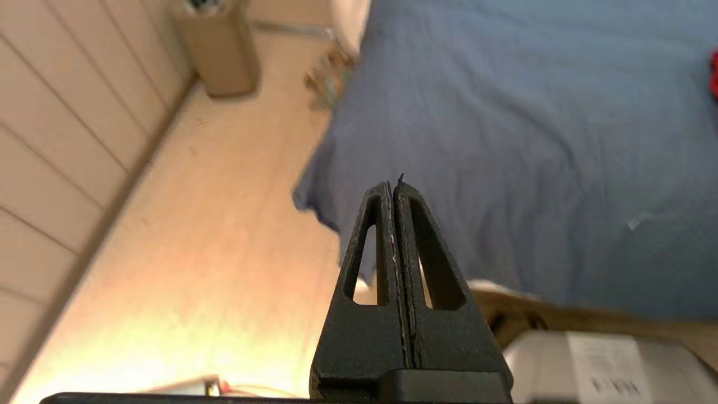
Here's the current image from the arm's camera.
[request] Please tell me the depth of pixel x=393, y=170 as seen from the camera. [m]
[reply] 0.324
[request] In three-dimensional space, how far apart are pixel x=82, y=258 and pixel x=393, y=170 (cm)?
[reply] 78.8
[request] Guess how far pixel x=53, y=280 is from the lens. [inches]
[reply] 28.7
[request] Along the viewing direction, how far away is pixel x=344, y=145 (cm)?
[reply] 34.2
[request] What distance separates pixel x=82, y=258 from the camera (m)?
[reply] 0.782
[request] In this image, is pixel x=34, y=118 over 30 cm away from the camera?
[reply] yes
